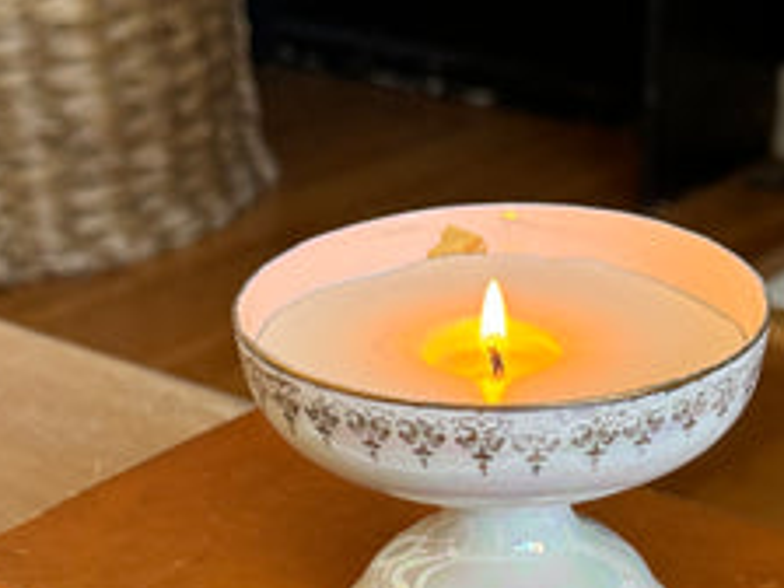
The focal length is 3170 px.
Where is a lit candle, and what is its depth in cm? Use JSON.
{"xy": [512, 358], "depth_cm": 64.1}
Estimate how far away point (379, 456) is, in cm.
61.1
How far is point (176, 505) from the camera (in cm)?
72.6
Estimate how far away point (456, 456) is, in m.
0.61
